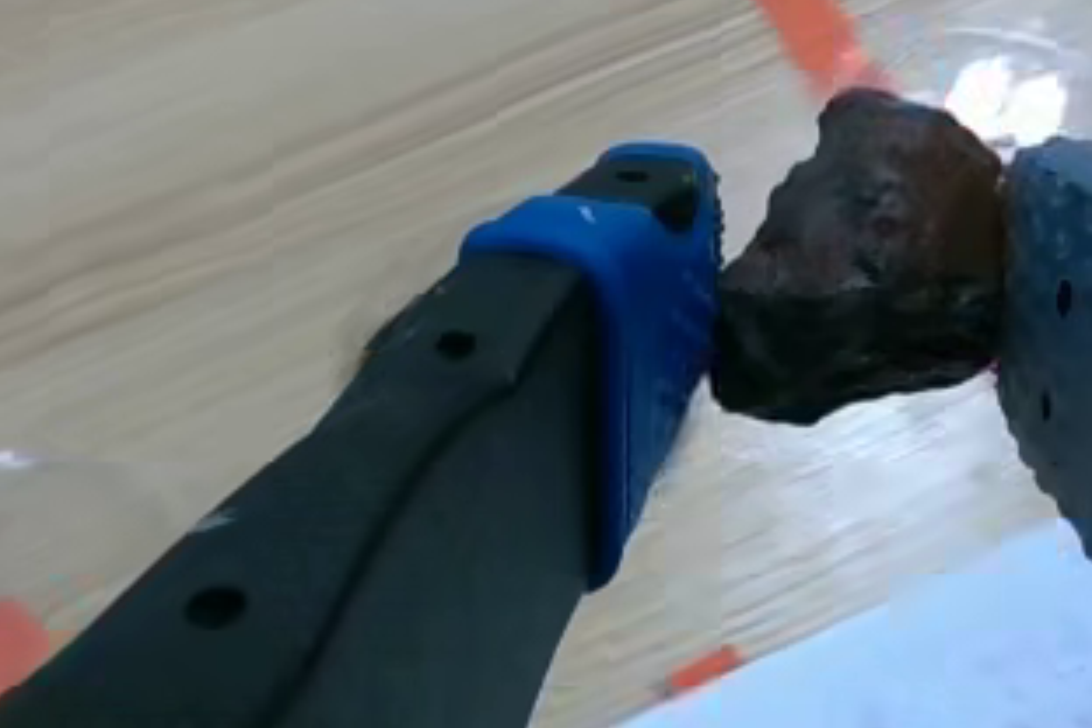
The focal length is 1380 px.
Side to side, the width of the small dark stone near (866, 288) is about 2.6 cm.
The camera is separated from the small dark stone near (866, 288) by 13.4 cm.
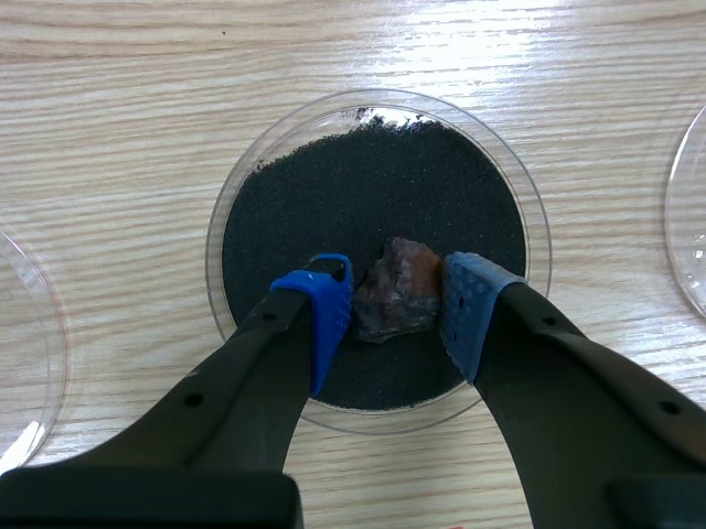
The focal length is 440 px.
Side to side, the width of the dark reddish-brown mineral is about 2.6 cm.
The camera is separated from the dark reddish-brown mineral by 13.4 cm.
